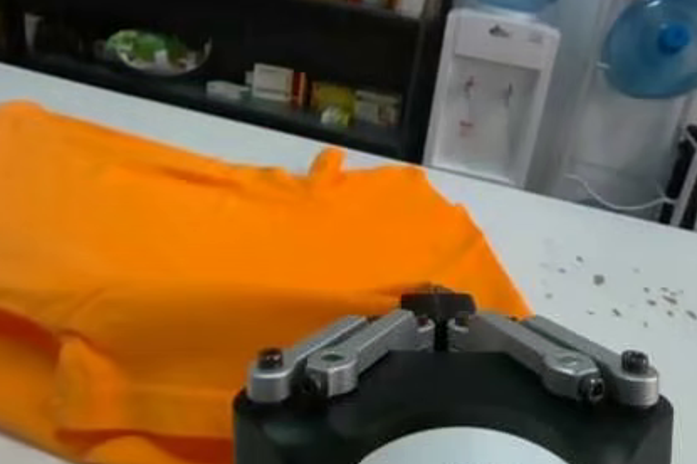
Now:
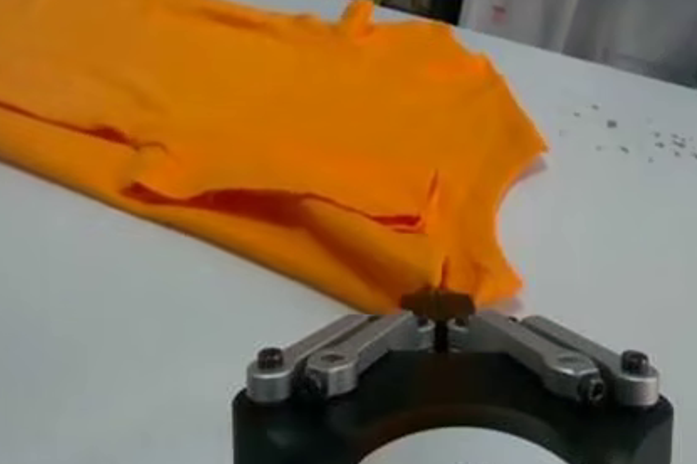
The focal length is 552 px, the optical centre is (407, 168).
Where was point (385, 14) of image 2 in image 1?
[356, 158]
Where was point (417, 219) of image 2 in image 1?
hidden
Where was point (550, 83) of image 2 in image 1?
[529, 231]
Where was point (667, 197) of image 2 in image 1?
[671, 375]
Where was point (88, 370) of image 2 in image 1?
out of view
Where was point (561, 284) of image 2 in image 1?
out of view
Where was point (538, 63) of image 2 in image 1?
[515, 206]
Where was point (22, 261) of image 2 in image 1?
out of view
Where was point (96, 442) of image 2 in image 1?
out of view
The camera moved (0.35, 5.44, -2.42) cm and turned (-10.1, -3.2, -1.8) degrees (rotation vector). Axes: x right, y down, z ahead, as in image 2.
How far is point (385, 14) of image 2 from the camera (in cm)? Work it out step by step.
In image 1: (356, 158)
Lens distortion: small
Corrected for the turn = (356, 158) rotated by (10.1, 3.2, 1.8) degrees = (388, 58)
Parallax in y = 58 - 14 = 44 px
Pixels from centre = 58 - 168 = -110 px
Depth = (focal length * move down - pixels from centre * move ahead) / parallax = (552 * 5.44 - (-110) * (-2.42)) / 44 = (3002.88 - 266.2) / 44 = 2736.68 / 44 = 62.2 cm
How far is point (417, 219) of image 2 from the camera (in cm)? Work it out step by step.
In image 1: hidden, so can't triangulate
Depth by eye ~ 30.3 cm
